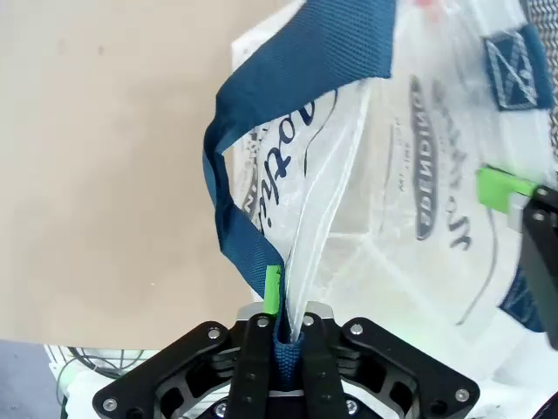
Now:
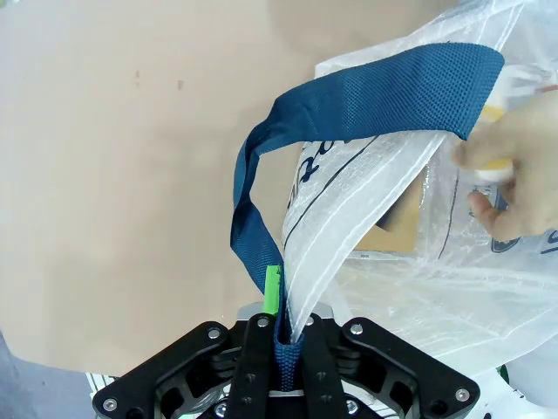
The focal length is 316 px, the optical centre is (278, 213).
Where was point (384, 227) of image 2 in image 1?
hidden
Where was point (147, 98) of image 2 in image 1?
[71, 68]
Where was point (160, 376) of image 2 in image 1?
on the gripper
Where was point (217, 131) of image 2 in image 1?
[137, 97]
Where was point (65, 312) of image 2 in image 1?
[11, 286]
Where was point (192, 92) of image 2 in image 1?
[113, 59]
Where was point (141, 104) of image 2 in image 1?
[66, 74]
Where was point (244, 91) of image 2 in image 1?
[165, 54]
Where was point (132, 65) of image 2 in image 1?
[58, 37]
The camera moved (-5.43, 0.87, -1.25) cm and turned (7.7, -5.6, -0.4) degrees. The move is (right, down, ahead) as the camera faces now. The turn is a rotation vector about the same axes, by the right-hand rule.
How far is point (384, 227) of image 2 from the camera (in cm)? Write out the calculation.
Match in image 1: hidden, so can't triangulate
Depth by eye ≈ 39.1 cm
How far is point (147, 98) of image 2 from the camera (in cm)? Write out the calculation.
Match in image 1: (71, 68)
Lens distortion: too large to triangulate
Depth by eye ≈ 34.5 cm
